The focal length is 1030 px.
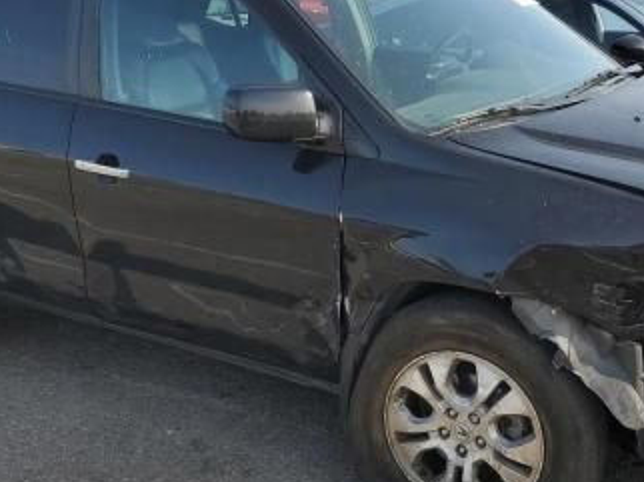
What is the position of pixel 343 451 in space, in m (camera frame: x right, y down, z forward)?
(0.08, 0.77, 3.79)

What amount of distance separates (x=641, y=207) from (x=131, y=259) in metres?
1.89

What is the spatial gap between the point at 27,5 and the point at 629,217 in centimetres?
256

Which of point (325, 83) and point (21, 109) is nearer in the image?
point (325, 83)

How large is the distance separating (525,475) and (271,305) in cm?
101

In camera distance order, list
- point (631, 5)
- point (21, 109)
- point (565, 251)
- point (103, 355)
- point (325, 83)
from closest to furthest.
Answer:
point (565, 251) < point (325, 83) < point (21, 109) < point (103, 355) < point (631, 5)

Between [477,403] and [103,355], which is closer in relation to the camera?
[477,403]

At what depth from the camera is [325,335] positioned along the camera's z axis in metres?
3.38

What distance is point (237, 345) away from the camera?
365cm

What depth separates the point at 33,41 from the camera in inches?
160

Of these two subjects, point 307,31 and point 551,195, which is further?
point 307,31

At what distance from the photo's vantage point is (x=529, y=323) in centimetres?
285

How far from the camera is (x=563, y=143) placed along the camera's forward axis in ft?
10.0

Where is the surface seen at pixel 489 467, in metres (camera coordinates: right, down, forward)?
(0.51, 0.69, 3.13)

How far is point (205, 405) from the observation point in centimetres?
423

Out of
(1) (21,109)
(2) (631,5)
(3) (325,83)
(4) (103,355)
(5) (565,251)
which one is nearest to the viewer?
(5) (565,251)

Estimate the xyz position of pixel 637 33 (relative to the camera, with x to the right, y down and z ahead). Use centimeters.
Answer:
(220, -145, 709)

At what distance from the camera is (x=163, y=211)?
361 cm

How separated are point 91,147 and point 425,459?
1.63 meters

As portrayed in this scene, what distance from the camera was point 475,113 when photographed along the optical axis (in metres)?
3.32

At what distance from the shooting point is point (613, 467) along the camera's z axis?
11.5 feet

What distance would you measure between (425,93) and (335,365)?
0.95 m

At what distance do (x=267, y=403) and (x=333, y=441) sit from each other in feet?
1.44
